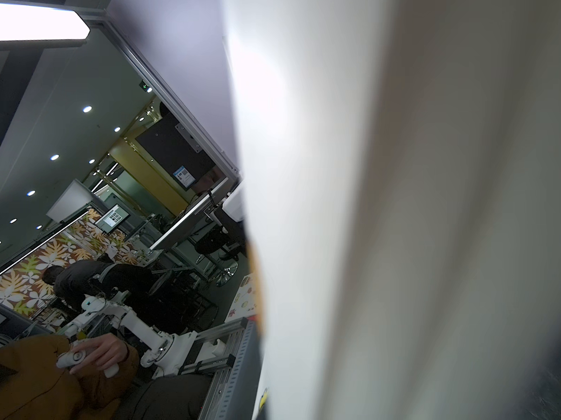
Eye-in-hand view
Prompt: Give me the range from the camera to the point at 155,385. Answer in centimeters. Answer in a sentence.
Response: It's roughly 88.1 centimeters from the lens.

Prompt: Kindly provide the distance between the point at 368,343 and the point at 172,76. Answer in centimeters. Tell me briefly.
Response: 81.6 centimeters

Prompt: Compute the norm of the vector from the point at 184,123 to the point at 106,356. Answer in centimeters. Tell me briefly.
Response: About 70.0 centimeters, straight-line.

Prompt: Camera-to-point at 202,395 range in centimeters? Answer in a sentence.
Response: The depth is 78.1 centimeters.

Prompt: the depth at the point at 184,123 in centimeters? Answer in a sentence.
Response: The point at 184,123 sits about 75.1 centimeters away.

